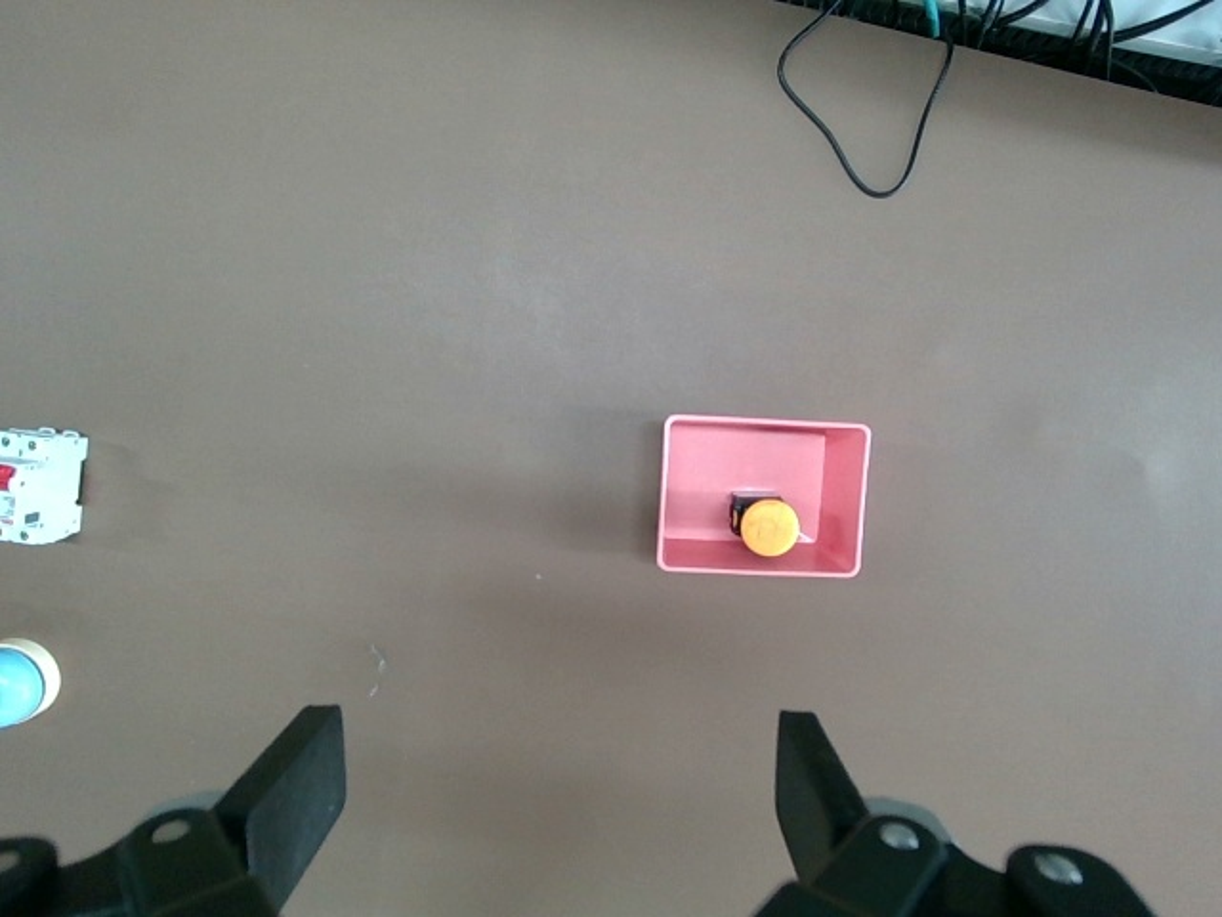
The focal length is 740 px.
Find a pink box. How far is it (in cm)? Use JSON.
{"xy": [715, 457], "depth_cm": 57.6}
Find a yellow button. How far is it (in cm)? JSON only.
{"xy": [770, 530], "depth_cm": 49.7}
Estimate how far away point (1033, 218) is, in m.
0.573
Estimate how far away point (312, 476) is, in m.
0.564
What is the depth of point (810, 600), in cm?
59.3
